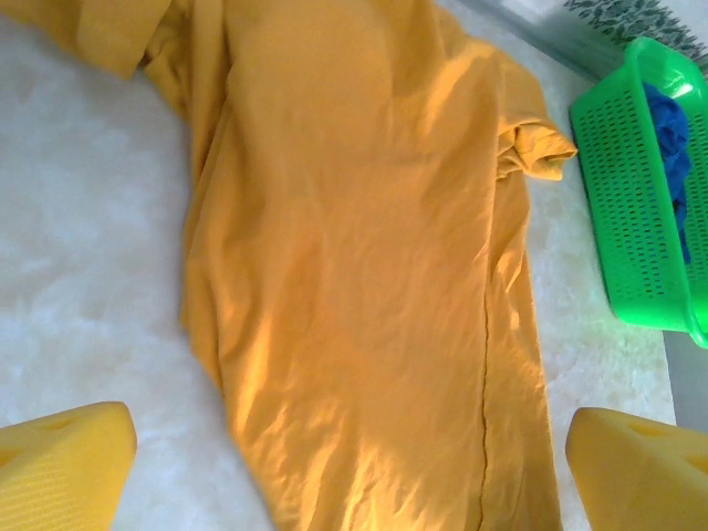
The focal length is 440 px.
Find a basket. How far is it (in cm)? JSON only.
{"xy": [657, 292], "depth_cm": 49.1}
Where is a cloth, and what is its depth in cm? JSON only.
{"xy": [357, 306], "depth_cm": 32.2}
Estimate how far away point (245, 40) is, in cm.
27.9
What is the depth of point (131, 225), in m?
0.258
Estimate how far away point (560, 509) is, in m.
0.411
